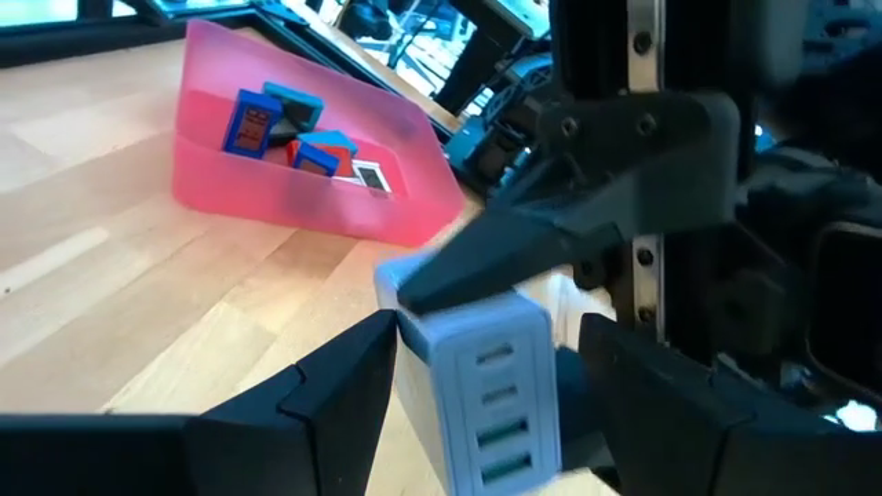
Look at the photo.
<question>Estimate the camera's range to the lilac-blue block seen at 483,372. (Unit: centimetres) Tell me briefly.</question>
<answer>Depth: 9.0cm.</answer>
